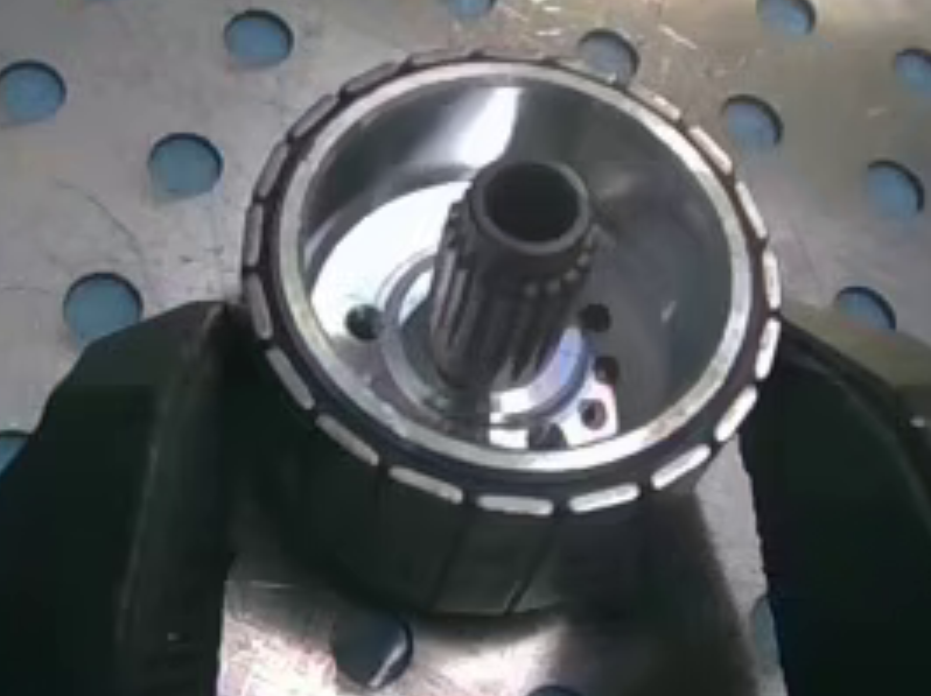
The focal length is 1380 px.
Input: Before I do anything, I need to know how wide the metal rollers is. Report lengths in millimeters. Answer in JSON.
Output: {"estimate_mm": 11}
Input: Along its longest axis, how long is the metal rollers, in millimeters? Answer in JSON.
Output: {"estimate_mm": 19}
